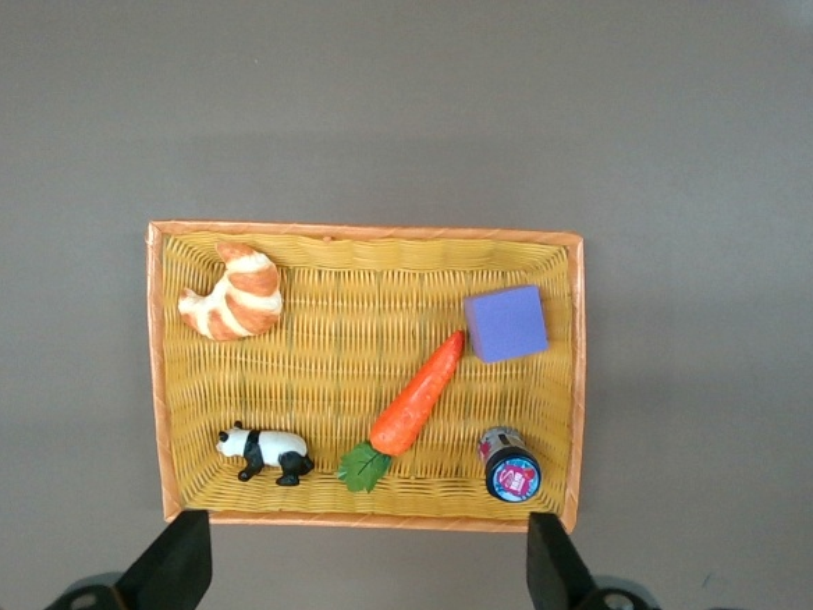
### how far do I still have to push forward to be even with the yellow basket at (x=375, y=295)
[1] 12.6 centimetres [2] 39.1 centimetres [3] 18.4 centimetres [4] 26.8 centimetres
2

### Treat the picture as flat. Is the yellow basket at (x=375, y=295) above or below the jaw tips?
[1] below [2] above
2

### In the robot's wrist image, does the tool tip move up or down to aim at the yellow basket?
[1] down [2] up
2

